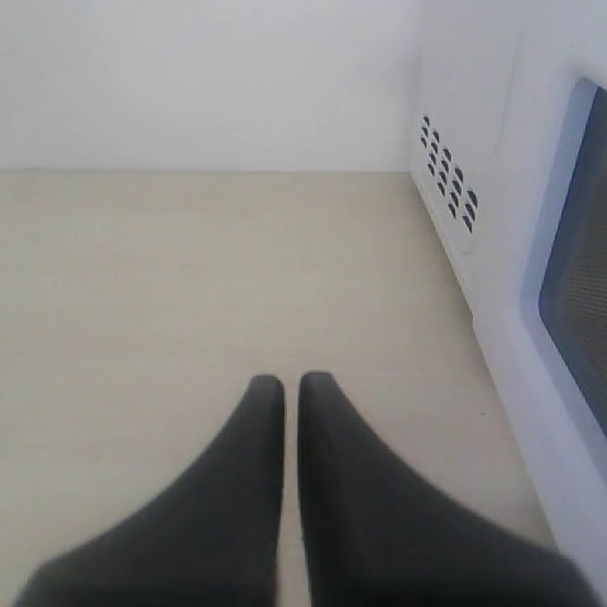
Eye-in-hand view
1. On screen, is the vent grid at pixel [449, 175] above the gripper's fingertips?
yes
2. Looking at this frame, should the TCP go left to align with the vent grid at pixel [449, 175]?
no
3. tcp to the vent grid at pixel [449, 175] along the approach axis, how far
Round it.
36 centimetres
